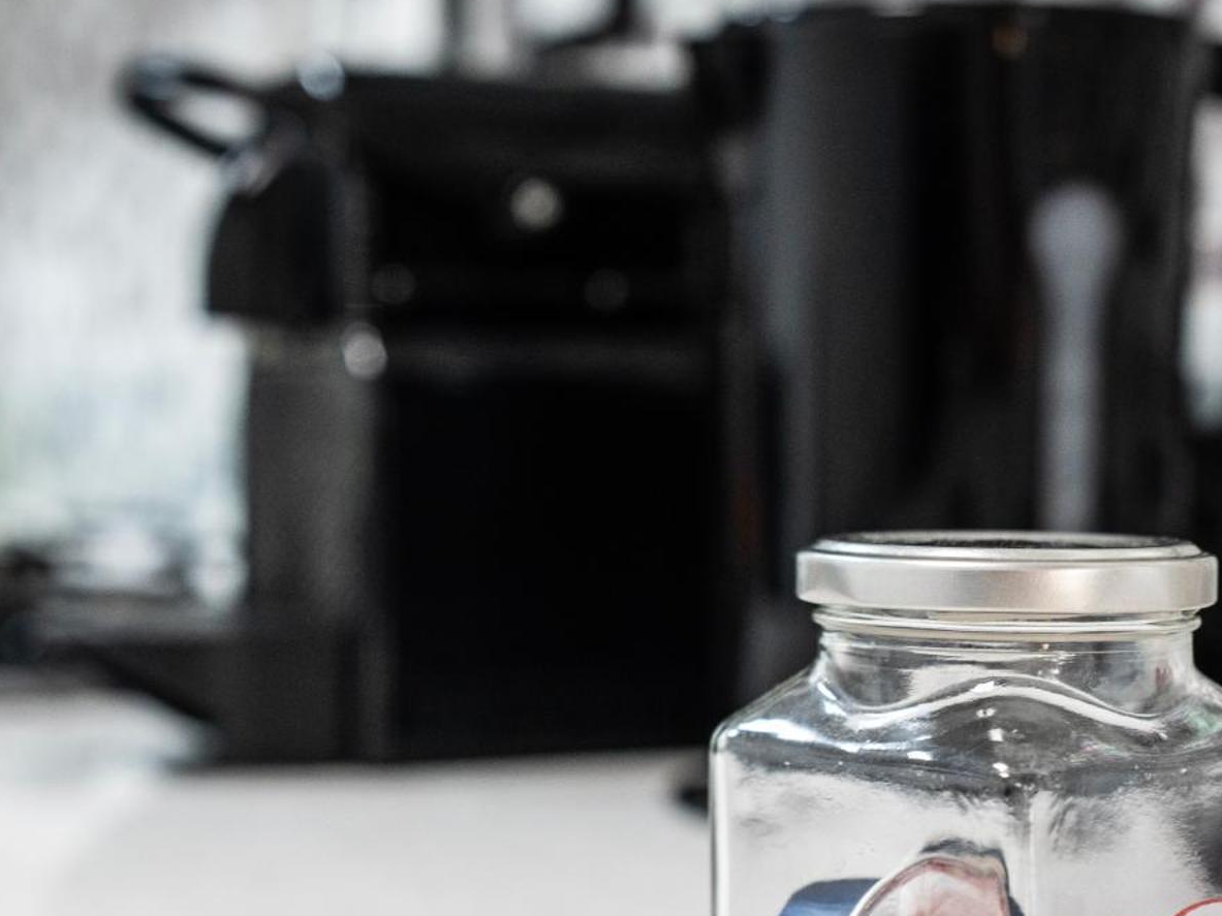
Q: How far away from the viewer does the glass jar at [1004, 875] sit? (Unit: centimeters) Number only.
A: 46.4
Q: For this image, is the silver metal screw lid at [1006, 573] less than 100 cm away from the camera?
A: yes
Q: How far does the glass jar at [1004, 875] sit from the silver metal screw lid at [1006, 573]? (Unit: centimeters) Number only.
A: 4.4
